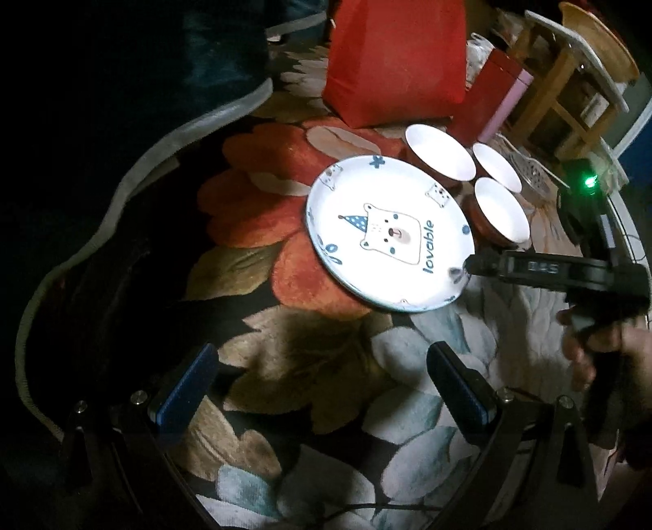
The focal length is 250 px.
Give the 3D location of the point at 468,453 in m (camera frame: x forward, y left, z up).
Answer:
(0.184, -0.156, -0.196)

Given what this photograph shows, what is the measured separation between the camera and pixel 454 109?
36.0 centimetres

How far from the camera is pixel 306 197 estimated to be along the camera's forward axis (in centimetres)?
27.4

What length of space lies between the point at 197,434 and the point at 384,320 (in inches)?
7.97

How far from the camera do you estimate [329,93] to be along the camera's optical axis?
0.329 metres

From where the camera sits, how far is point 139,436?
0.149 ft

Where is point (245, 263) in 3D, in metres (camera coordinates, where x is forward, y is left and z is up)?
(0.231, 0.075, 0.007)

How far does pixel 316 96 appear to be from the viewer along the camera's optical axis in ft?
1.241

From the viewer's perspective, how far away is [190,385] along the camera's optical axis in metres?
0.079

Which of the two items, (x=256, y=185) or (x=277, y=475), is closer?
(x=277, y=475)

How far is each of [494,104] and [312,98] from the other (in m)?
0.336

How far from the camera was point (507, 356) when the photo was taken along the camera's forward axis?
9.34 inches

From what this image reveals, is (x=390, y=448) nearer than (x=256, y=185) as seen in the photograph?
Yes

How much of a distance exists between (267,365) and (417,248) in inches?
7.69

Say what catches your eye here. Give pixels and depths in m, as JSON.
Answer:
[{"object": "red box", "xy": [485, 102], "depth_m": 0.300}, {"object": "pink bottle", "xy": [505, 110], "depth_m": 0.335}, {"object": "white plate", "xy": [389, 232], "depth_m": 0.264}, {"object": "red bag", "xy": [395, 61], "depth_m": 0.237}]

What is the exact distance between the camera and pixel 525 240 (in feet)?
0.842

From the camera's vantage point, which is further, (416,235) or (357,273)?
(416,235)

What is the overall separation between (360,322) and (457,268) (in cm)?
12.2
